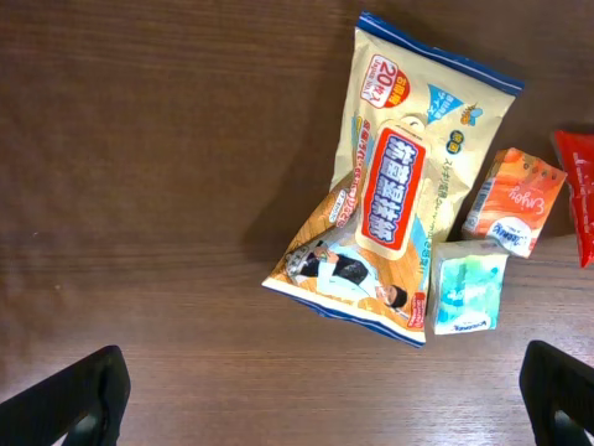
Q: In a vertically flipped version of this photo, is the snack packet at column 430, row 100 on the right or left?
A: right
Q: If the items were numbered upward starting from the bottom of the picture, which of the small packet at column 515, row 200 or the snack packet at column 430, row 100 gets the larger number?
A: the snack packet
